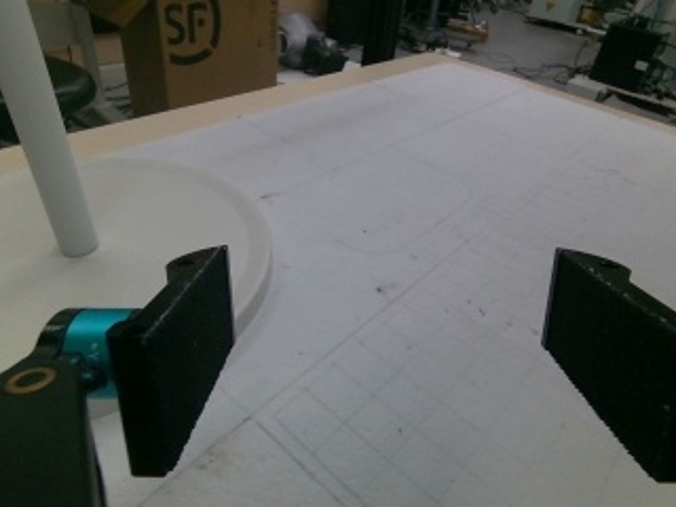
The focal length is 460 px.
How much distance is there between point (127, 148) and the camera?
0.369 metres

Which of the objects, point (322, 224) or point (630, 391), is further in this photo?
point (322, 224)

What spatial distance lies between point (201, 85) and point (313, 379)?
65.73 inches

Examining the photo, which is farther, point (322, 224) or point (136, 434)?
point (322, 224)

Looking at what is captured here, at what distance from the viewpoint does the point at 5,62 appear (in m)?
0.186

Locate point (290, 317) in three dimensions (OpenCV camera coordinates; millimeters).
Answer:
(-25, 34, 241)

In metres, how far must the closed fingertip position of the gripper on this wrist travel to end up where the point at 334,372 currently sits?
0.114

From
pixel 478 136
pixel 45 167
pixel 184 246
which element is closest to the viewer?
pixel 45 167

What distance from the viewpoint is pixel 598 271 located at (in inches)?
3.47

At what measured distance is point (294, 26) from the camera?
2.395 meters

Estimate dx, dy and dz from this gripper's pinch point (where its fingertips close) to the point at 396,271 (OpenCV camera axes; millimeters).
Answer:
(24, 3, 167)

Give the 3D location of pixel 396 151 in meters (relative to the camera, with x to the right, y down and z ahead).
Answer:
(0.053, -0.093, 0.417)

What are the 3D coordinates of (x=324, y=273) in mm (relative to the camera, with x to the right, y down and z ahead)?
(-8, 12, 272)

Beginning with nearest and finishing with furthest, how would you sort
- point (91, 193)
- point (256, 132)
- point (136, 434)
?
point (136, 434)
point (91, 193)
point (256, 132)

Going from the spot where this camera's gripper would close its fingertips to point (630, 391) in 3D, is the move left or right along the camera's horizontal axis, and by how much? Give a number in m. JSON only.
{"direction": "right", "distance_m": 0.039}

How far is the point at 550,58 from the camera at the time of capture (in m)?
3.335

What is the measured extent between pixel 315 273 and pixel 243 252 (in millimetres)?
43

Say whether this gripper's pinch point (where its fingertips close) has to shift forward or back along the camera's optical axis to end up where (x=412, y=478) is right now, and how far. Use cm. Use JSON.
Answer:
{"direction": "forward", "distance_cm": 6.6}

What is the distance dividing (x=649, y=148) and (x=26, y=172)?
1.914ft

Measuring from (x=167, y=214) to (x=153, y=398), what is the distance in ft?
0.763

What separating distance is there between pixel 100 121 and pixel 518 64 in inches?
105.23

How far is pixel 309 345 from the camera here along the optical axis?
0.228m

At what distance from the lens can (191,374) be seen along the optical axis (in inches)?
3.27

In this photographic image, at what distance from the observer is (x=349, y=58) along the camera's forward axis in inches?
100.28

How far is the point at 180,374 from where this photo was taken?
78mm

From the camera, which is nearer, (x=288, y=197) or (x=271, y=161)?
(x=288, y=197)

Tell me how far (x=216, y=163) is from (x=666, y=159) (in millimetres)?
459
